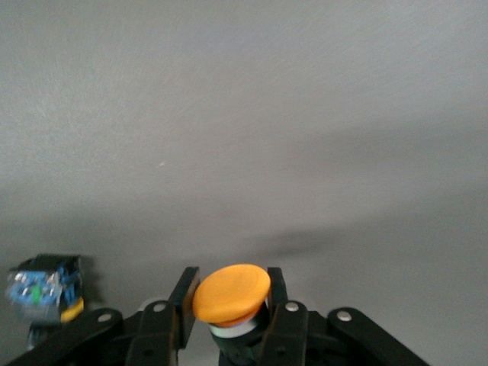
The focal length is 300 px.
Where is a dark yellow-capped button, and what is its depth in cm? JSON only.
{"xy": [232, 293], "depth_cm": 13.3}
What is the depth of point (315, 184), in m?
0.21
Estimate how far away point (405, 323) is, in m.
0.23
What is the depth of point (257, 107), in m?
0.20
